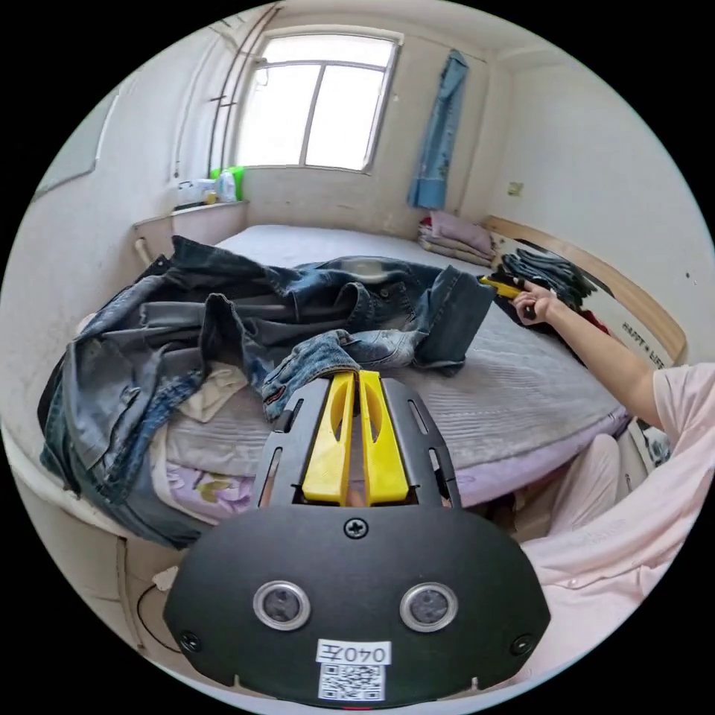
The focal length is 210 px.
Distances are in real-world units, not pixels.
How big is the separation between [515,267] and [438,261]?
671 millimetres

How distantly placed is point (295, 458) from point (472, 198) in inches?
106.54

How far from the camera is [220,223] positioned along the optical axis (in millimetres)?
1199

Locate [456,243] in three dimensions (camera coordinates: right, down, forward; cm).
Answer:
(85.1, -108.6, 159.1)

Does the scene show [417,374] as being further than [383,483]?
Yes

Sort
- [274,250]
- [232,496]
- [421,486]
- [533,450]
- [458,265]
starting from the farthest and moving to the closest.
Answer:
[458,265] > [274,250] > [533,450] > [232,496] > [421,486]

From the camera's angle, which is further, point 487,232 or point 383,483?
point 487,232

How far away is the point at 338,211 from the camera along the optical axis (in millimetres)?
1740

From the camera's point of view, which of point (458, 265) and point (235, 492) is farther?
point (458, 265)

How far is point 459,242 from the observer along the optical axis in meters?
1.591

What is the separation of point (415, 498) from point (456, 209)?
259.8 cm

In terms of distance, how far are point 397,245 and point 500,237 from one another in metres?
1.106

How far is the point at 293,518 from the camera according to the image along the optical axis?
0.047 m

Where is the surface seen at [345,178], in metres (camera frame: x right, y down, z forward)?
(-0.160, -1.783, 1.541)

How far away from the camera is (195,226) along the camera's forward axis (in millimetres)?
912

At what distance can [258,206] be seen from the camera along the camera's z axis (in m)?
1.590

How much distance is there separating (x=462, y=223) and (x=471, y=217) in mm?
396

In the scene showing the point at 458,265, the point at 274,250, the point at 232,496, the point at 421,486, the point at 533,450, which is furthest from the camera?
the point at 458,265

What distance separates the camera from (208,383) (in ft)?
0.921

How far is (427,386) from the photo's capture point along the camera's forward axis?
38.0 cm

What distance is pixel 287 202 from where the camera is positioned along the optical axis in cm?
161.6

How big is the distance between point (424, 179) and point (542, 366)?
2.042 m

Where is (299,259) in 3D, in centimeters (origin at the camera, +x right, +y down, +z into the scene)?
(-29.4, -48.8, 88.4)
